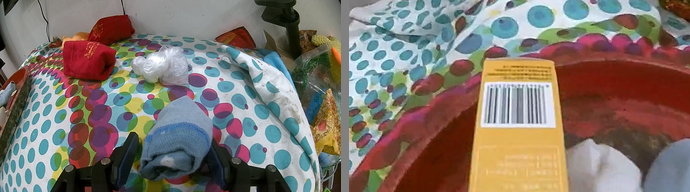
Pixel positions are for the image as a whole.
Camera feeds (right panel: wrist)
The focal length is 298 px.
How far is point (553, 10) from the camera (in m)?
0.262
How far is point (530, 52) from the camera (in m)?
0.236
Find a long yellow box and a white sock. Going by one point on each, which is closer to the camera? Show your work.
Long yellow box: at (520, 175), depth: about 9.1 cm
White sock: at (604, 188), depth: about 13.8 cm
Comparison: 9.1 < 13.8
Answer: long yellow box
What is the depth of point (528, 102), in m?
0.105
